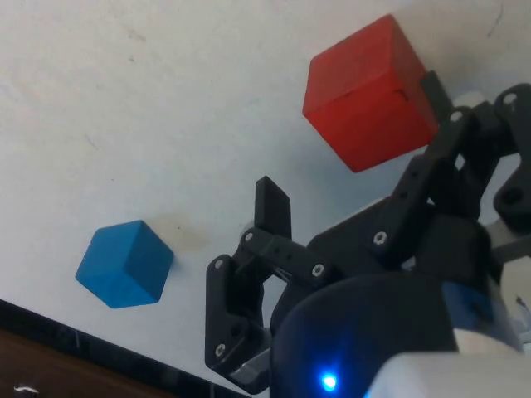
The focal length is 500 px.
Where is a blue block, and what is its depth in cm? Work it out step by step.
Position in the image: (124, 264)
Endpoints: (108, 305), (146, 224)
Apparent size = √((146 − 108)² + (305 − 224)²) = 89 px
Physical size ≈ 7.5 cm
Distance from the camera = focal length × physical size / apparent size = 500 × 7.5 / 89 = 42.1 cm
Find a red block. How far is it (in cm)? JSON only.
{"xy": [370, 91], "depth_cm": 23.0}
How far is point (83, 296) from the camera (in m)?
0.523
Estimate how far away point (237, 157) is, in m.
0.344
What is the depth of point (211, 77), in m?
0.298
